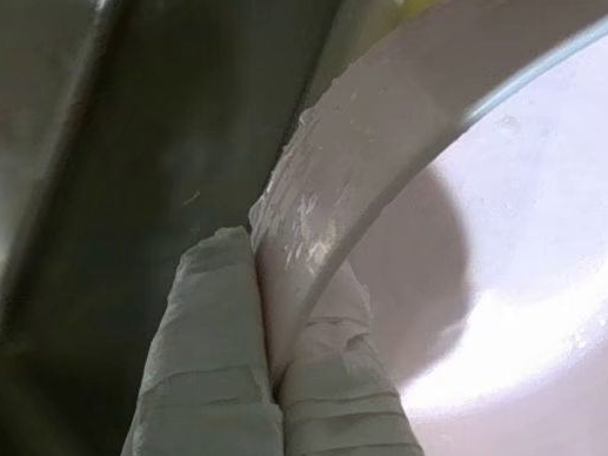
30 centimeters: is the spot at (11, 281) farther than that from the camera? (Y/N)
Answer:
Y
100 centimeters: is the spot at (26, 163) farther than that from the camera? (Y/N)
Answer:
N
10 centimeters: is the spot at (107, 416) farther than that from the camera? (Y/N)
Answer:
Y
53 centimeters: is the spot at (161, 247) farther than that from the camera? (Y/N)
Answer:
N
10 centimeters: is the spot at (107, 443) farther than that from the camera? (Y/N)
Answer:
Y
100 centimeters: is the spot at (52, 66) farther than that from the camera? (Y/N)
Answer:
N
